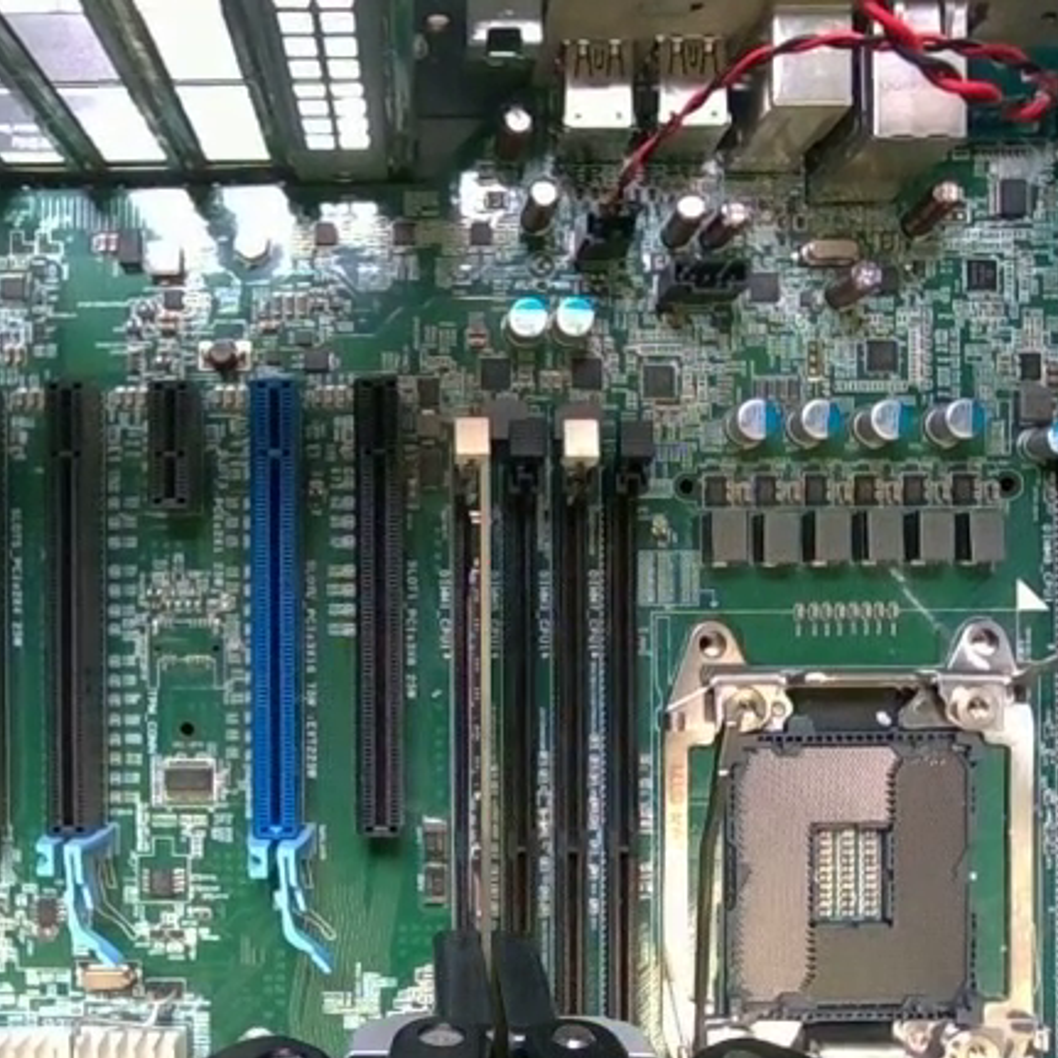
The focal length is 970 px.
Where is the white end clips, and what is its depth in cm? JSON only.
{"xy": [474, 438], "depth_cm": 18.0}
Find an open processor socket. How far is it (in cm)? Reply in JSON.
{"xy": [855, 860], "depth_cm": 19.6}
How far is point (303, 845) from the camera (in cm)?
19.2
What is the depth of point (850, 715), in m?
0.20
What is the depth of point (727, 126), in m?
0.18
